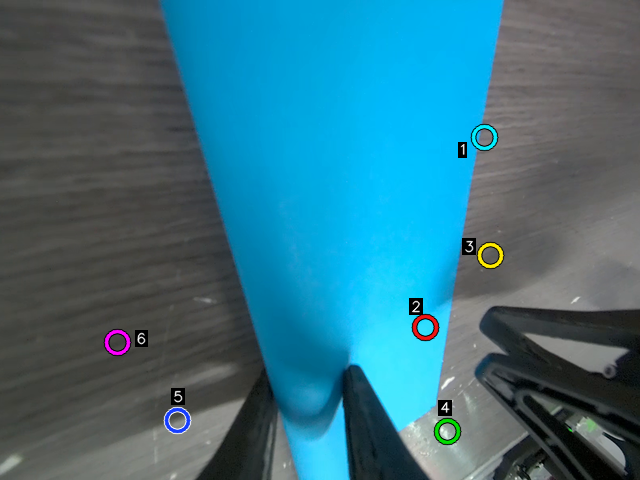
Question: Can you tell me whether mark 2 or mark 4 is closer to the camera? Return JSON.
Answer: {"answer": "mark 2"}

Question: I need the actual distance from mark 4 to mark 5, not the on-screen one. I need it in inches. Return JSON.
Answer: {"answer_in": 8.0}

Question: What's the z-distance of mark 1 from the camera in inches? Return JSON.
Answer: {"answer_in": 3.6}

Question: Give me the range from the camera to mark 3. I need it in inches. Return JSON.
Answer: {"answer_in": 5.1}

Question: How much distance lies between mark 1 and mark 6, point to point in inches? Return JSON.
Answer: {"answer_in": 4.8}

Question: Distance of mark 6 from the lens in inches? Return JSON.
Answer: {"answer_in": 2.6}

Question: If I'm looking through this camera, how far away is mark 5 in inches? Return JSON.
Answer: {"answer_in": 3.3}

